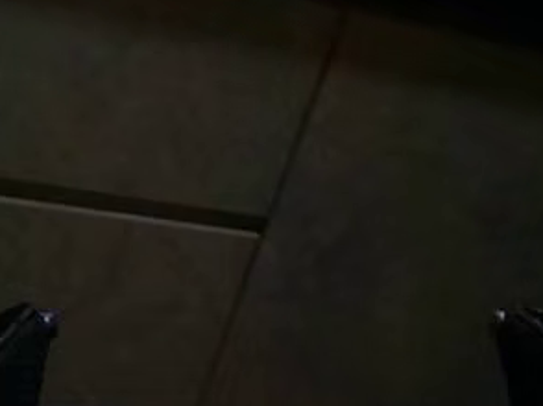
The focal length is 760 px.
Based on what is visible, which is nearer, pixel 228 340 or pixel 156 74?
pixel 156 74

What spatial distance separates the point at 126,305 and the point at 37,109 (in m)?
0.19

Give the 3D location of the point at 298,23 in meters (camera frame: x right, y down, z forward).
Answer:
(0.016, -0.114, 0.486)

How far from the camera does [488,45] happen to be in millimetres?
521

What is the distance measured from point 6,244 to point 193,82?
0.19 meters

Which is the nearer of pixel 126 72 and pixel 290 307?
pixel 126 72

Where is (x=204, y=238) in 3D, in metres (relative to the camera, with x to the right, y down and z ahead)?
(-0.053, 0.028, 0.574)

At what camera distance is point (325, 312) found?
643 millimetres

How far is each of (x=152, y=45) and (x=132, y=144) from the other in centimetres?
7.4

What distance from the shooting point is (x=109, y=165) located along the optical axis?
0.52m

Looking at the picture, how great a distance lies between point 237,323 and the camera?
2.082 feet

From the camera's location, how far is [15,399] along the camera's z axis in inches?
3.52

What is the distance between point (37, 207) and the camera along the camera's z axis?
53.1 centimetres

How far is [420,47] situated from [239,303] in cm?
25.0

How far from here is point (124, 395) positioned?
66.7 cm

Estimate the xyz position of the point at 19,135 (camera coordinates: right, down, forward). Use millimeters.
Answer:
(-170, -45, 496)

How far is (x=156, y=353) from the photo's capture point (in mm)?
641

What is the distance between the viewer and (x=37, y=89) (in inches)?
18.89

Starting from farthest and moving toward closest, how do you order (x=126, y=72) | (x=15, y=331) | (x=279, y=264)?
(x=279, y=264) → (x=126, y=72) → (x=15, y=331)

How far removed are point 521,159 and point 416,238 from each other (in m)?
0.10

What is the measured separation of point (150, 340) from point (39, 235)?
5.63 inches

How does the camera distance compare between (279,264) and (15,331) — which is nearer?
(15,331)

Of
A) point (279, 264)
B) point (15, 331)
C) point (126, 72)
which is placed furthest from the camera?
point (279, 264)
